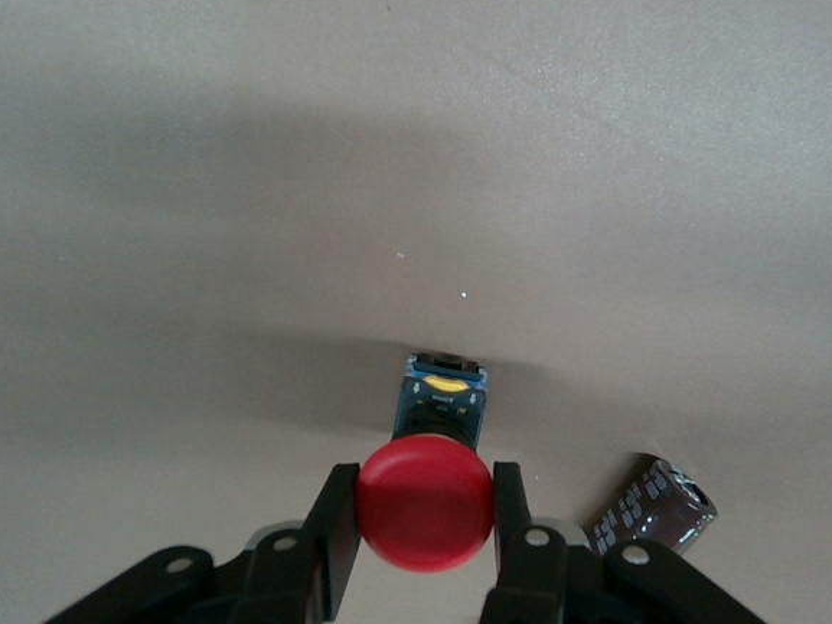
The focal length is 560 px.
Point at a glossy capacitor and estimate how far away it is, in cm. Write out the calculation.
Location: (652, 503)
Opposite edges: (611, 491), (685, 548)
Span in the image = √((685 - 611)² + (548 - 491)²) = 93 px
Physical span ≈ 3.6 cm
Depth = focal length · physical span / span in the image = 560 · 3.6 / 93 = 21.7 cm
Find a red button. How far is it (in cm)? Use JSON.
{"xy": [426, 502], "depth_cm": 14.6}
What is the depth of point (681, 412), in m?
0.23
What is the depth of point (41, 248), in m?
0.20
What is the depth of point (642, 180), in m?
0.20
